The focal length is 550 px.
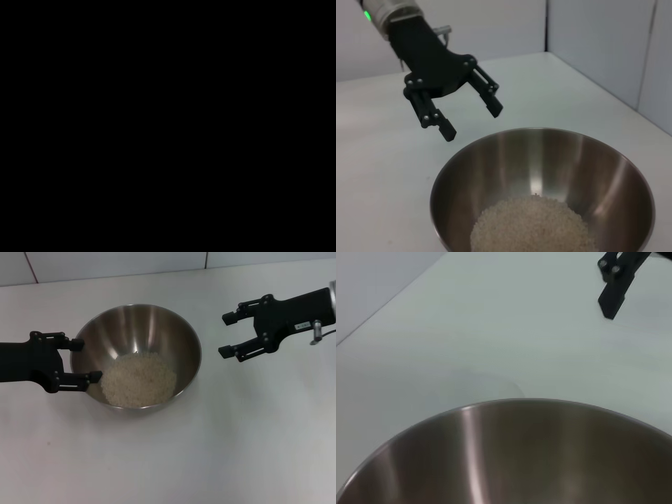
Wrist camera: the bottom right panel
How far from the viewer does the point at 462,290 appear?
0.703 metres

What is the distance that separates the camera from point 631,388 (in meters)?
0.529

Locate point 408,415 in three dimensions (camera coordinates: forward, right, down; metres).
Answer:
(0.496, -0.086, 0.034)

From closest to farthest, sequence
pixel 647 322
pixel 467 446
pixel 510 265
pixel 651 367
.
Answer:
pixel 467 446 < pixel 651 367 < pixel 647 322 < pixel 510 265

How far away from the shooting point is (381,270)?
25.36 inches

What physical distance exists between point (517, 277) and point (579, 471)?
408 mm

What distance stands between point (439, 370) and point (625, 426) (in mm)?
247

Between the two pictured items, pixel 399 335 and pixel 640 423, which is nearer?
pixel 640 423

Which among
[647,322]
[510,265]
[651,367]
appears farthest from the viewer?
[510,265]

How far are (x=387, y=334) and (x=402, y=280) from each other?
111mm

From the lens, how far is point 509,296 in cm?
68.7

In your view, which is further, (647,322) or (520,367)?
(647,322)

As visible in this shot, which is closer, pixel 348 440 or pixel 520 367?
pixel 348 440

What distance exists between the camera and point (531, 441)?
0.376 metres

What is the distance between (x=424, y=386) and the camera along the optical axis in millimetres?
533

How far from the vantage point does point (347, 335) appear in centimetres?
60.9

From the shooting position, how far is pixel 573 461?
0.375 metres

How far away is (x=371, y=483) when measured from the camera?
1.056ft

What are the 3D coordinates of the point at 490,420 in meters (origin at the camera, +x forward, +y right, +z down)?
(0.369, -0.009, 0.028)

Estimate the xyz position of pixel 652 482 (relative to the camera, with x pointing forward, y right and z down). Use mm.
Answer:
(348, 90, 64)

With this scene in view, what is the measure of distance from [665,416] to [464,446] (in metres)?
0.210

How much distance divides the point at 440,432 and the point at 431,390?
0.569 feet

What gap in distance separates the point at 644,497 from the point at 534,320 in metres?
0.321
